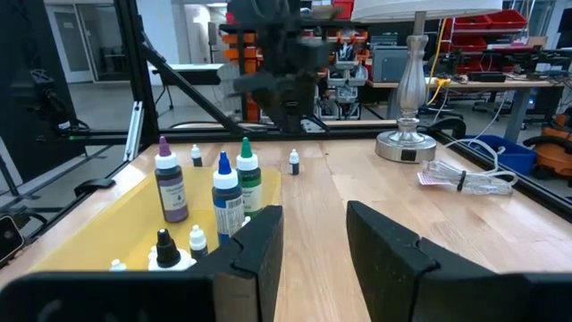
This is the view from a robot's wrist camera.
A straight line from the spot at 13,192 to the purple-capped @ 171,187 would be 271 cm long.
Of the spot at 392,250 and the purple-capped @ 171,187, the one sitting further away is the purple-capped @ 171,187.
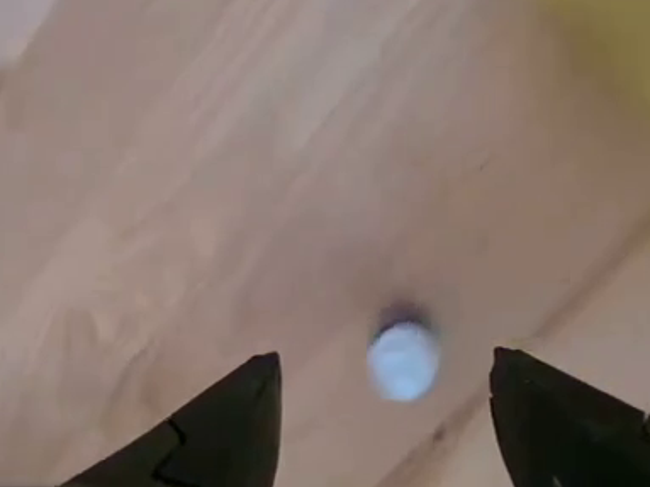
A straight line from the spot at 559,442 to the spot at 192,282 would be 14 cm long.
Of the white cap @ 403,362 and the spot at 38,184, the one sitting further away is the spot at 38,184.
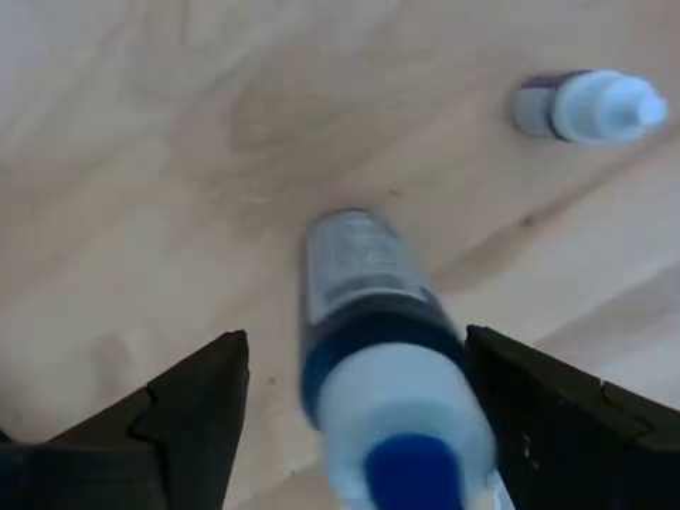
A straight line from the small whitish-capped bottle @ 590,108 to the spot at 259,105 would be 9 cm long.
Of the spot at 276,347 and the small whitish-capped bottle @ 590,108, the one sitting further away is the spot at 276,347.
